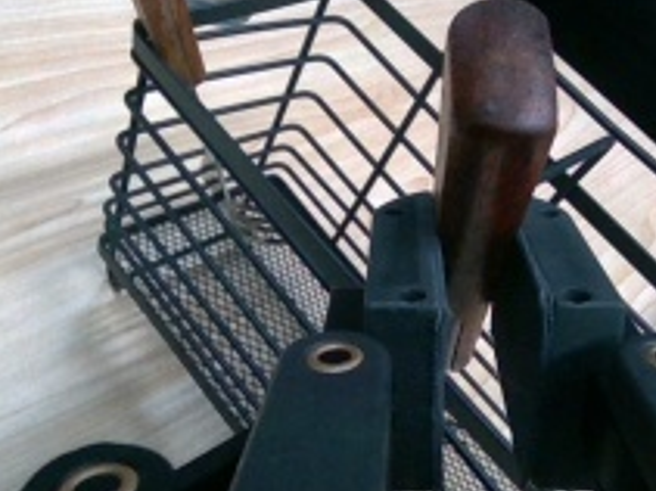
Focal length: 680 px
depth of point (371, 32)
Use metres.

around 0.438 metres

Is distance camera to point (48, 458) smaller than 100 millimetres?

no

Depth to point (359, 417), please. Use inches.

around 2.5 inches

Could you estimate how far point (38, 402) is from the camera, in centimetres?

around 23.3 centimetres

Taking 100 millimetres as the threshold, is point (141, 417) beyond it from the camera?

yes

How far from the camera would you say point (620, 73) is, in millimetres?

around 1220 millimetres

